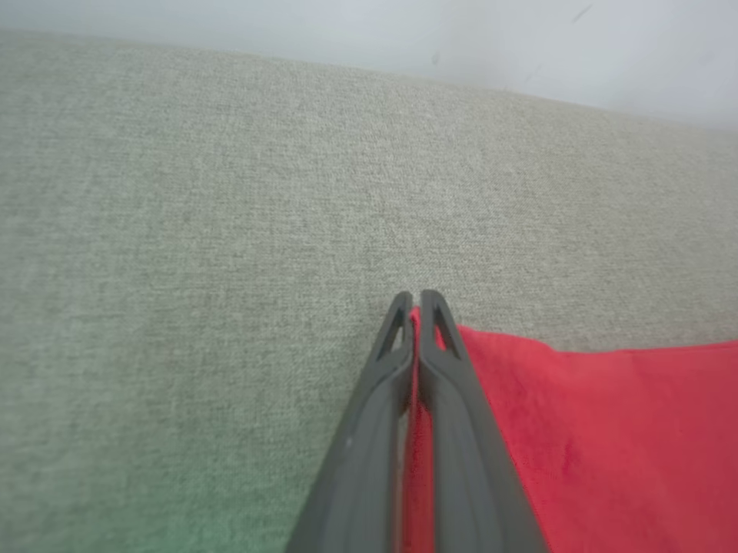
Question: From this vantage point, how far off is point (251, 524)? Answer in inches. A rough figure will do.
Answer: 3 in

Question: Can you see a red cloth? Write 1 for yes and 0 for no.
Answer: 1

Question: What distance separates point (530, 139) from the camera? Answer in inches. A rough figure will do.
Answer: 8 in

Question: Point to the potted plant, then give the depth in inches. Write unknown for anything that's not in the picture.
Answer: unknown

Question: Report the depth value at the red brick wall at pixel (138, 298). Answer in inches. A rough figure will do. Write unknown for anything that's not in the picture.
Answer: unknown

